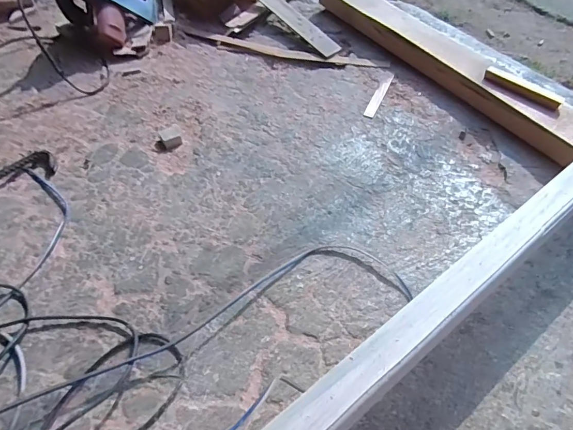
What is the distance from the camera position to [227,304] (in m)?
0.716

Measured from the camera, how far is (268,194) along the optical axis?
877 mm

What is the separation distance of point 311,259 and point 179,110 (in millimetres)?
561

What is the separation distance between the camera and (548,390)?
56.8cm

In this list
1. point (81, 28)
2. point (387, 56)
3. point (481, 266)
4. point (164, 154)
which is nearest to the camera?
point (481, 266)

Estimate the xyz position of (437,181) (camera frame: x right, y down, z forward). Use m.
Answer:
(0.330, -0.073, 0.860)

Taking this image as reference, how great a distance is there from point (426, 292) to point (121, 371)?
47.3 cm

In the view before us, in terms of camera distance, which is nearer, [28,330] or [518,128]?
[28,330]

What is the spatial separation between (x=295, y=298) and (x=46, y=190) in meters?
0.586

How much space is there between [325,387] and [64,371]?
0.443 metres

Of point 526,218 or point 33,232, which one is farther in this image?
point 33,232

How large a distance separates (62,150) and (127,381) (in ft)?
1.936

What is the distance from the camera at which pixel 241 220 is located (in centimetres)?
83.9

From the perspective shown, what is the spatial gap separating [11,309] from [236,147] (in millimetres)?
517

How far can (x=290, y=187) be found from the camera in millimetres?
884

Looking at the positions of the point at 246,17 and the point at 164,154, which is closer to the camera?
the point at 164,154

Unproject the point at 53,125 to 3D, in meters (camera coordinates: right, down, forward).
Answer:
(-0.542, -0.210, 1.080)

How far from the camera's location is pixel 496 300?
2.185ft

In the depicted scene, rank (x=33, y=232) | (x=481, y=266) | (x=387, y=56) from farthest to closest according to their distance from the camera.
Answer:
(x=387, y=56) → (x=33, y=232) → (x=481, y=266)

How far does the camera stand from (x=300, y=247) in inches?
30.90

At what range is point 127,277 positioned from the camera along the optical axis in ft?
2.567

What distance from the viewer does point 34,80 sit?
1195 millimetres

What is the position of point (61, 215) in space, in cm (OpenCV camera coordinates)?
(-43.8, 0.2, 89.2)
